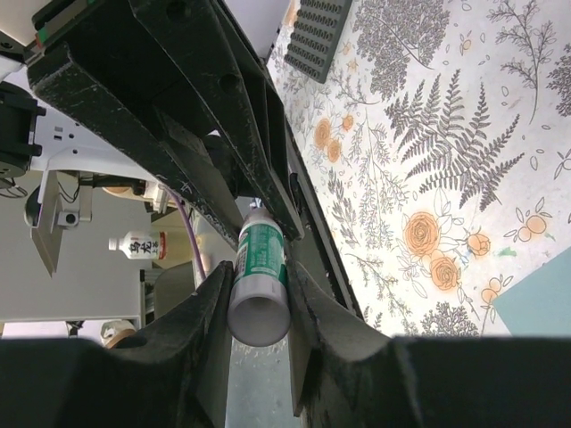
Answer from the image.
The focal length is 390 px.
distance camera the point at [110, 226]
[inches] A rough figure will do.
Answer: 95in
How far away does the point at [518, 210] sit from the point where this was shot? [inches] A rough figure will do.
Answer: 11in
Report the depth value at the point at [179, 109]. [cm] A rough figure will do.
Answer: 18cm
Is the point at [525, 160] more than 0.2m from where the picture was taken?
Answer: Yes
